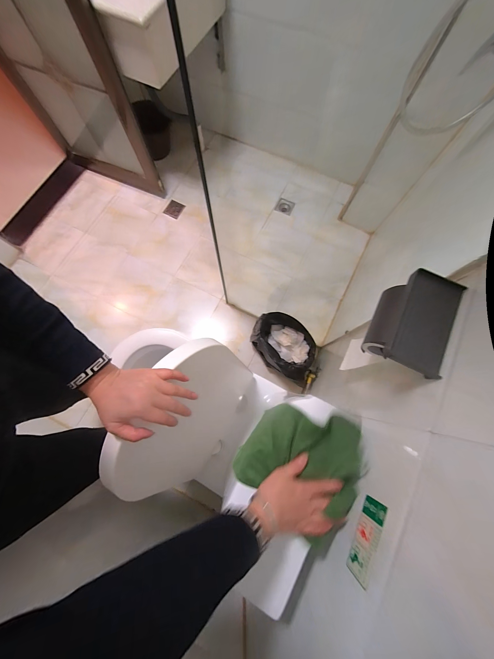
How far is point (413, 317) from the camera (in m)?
0.37
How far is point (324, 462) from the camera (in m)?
0.41
